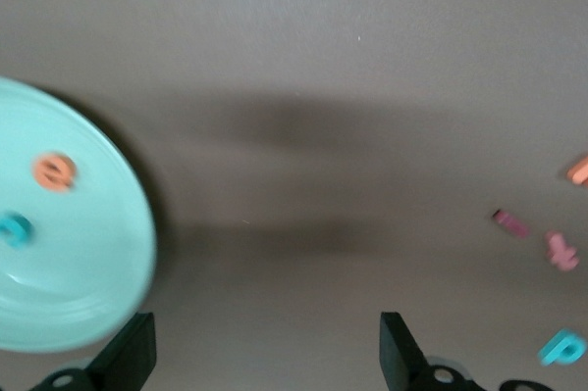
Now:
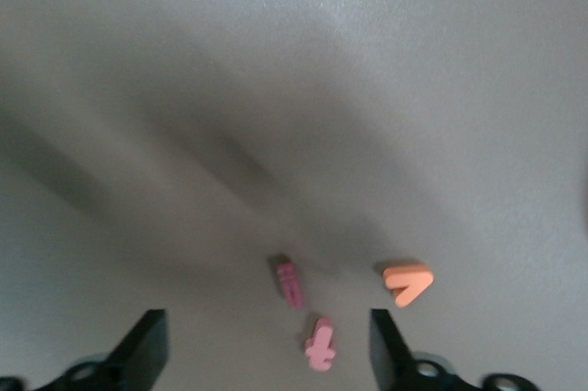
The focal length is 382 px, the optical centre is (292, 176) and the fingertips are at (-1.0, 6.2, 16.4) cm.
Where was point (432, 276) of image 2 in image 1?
out of view
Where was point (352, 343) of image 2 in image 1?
[583, 232]
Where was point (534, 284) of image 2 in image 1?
out of view
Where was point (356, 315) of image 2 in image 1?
[570, 215]
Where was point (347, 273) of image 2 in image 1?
[543, 193]
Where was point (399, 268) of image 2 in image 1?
[576, 167]
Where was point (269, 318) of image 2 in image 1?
[511, 255]
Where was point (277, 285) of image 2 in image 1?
[505, 230]
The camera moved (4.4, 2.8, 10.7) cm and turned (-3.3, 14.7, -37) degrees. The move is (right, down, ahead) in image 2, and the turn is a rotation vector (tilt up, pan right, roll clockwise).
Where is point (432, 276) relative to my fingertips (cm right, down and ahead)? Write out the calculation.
Match in image 1: out of view, so can't triangulate
Estimated depth ≈ 20.4 cm
Right of the camera = (x - centre x) × depth / focal length = (432 - 292) × 20.4 / 382 = 7.5 cm
Down from the camera = (y - centre y) × depth / focal length = (276 - 176) × 20.4 / 382 = 5.3 cm
From the fingertips = (right, down, depth) - fingertips = (7.5, 5.3, 20.4) - (-1.0, 6.2, 16.4) = (8.5, -0.9, 4.0) cm
Between the fingers? no
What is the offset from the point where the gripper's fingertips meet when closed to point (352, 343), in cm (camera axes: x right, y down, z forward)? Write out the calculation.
Match in image 1: (583, 232)
Lens distortion: small, but there's too little parallax to triangulate reliably
Estimated depth ≈ 22.7 cm
Right of the camera = (x - centre x) × depth / focal length = (352 - 292) × 22.7 / 382 = 3.6 cm
Down from the camera = (y - centre y) × depth / focal length = (343 - 176) × 22.7 / 382 = 9.9 cm
From the fingertips = (right, down, depth) - fingertips = (3.6, 9.9, 22.7) - (-1.0, 6.2, 16.4) = (4.6, 3.7, 6.3) cm
Between the fingers? no
